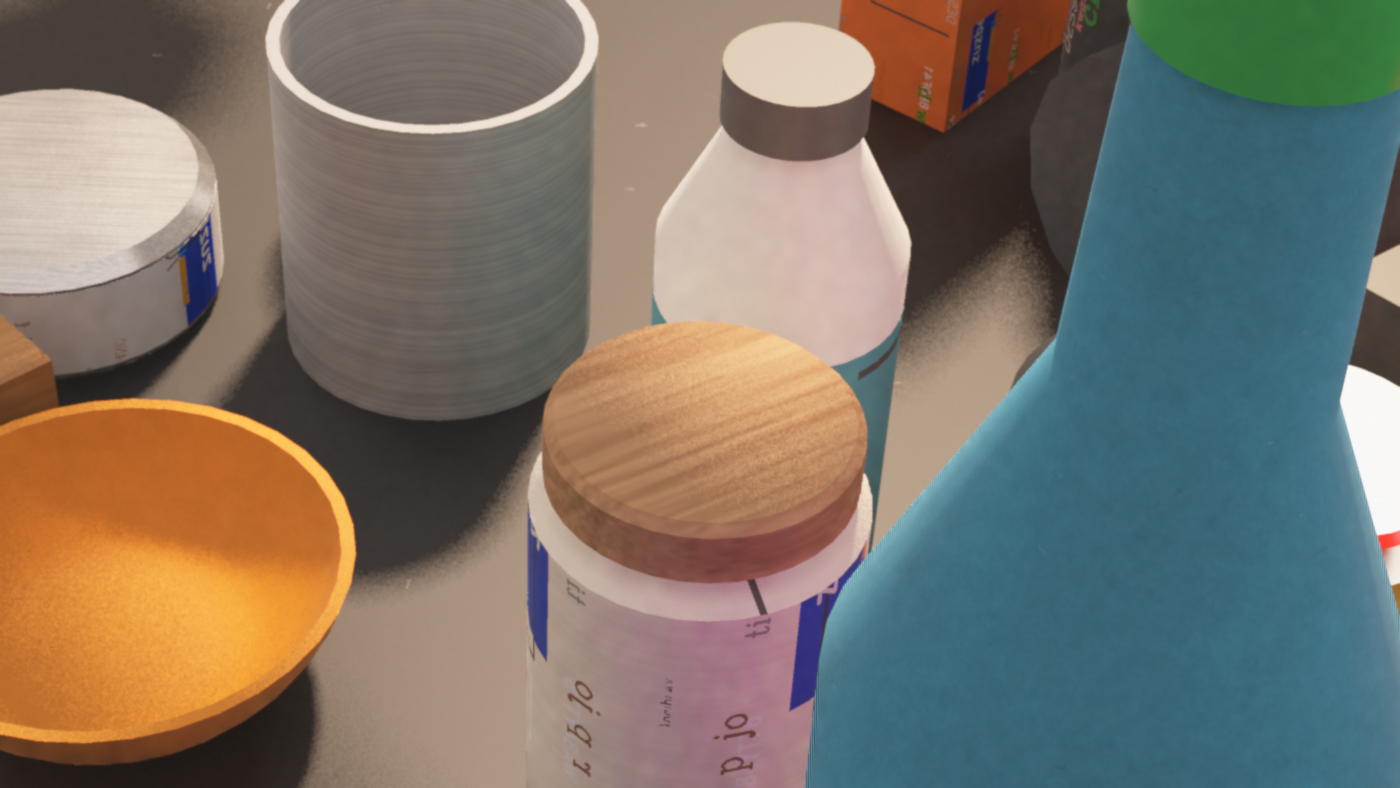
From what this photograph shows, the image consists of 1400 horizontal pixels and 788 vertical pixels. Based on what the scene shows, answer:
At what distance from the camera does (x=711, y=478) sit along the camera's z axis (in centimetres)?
45.2

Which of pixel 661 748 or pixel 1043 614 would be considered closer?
pixel 1043 614

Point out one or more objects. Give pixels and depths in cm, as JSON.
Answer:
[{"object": "mug", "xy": [436, 214], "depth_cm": 58.5}]

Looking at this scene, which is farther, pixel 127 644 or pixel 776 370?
pixel 127 644

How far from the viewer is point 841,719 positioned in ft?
1.005

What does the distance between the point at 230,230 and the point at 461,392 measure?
3.93 inches

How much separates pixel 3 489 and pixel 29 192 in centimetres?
9.4

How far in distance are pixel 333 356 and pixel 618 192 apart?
11.4 cm

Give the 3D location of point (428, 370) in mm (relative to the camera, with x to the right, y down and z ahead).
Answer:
(-66, -6, 616)

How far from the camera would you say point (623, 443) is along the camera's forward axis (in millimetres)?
458

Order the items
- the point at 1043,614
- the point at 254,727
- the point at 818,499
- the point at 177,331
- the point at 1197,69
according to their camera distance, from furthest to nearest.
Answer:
the point at 177,331 → the point at 254,727 → the point at 818,499 → the point at 1043,614 → the point at 1197,69

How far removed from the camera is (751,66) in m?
0.498

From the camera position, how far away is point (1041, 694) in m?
0.283

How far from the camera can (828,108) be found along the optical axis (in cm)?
49.0

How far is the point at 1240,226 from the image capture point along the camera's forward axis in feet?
0.823

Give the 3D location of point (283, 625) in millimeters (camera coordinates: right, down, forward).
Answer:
(-92, 51, 559)

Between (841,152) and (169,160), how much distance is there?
0.718 feet

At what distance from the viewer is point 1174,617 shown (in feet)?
0.904
